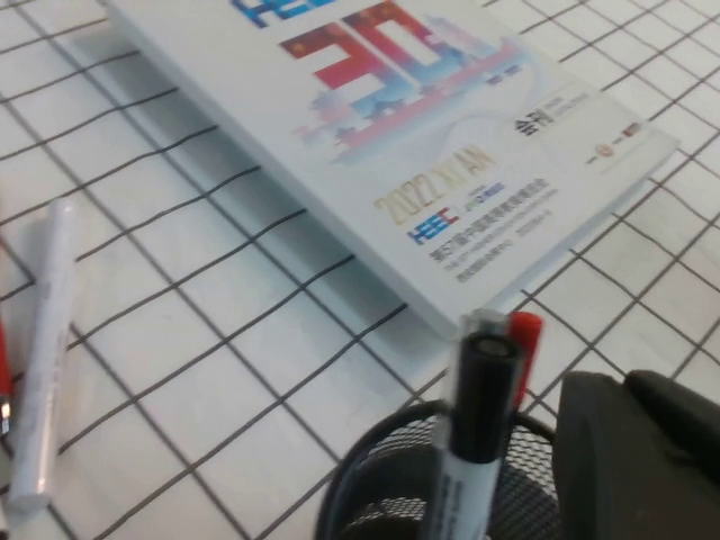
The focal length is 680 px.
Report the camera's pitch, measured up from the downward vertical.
39°.
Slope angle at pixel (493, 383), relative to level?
70°.
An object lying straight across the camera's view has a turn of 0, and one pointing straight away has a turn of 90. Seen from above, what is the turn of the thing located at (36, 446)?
81°.
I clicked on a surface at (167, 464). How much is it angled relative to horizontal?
0°.
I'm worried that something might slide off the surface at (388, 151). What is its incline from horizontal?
1°.
